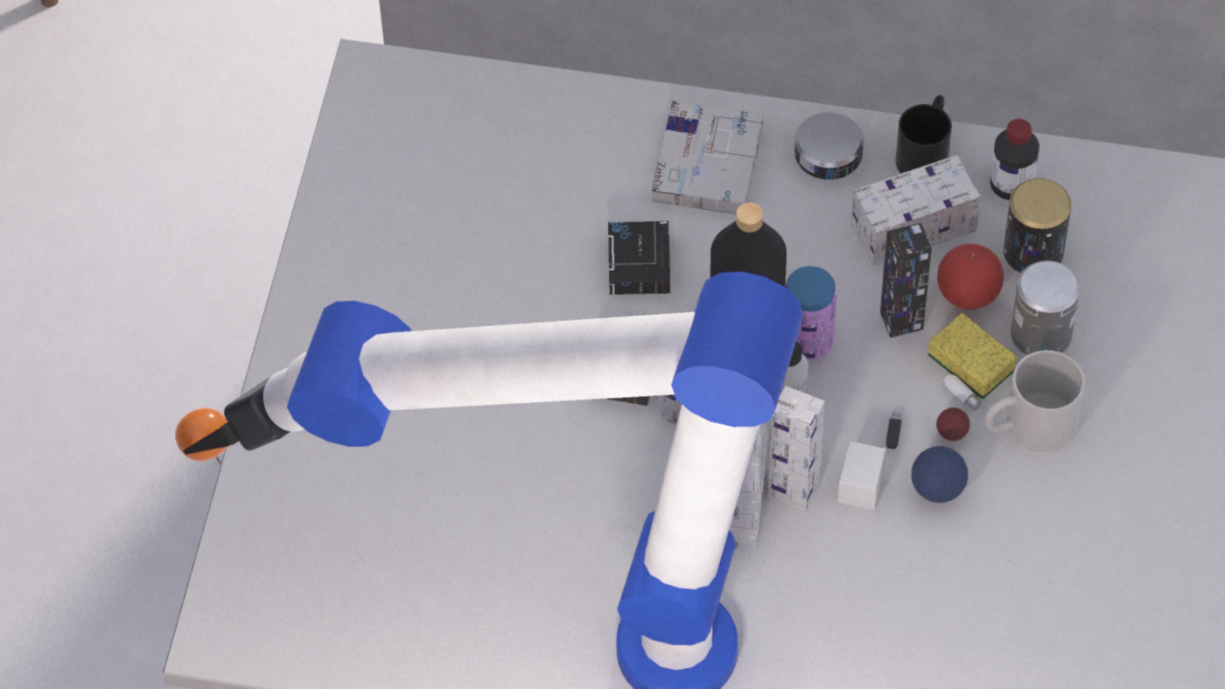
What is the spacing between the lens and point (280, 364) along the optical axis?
4.332 m

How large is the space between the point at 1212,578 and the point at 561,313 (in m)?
0.843

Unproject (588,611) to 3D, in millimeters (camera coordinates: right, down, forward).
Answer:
(-28, 308, 4141)

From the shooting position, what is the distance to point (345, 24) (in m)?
5.501

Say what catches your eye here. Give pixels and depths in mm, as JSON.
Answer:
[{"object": "box", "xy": [707, 157], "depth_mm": 4457}]

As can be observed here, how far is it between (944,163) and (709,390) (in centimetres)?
96.8

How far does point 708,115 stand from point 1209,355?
69.1 centimetres

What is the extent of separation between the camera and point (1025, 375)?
424.3 cm

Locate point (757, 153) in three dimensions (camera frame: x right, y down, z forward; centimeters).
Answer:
(18.1, -23.9, 448.9)

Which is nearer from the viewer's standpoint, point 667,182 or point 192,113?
point 667,182

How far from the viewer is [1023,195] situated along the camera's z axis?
4316 mm

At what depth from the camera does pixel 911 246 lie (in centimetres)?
420.0

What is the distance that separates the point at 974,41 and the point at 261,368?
1.069m

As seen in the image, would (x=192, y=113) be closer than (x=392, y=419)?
No

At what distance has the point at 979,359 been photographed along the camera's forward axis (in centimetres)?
428.2

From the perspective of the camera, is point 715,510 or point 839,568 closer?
point 715,510

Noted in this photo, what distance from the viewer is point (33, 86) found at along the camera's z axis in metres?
5.446

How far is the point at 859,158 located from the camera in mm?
4462
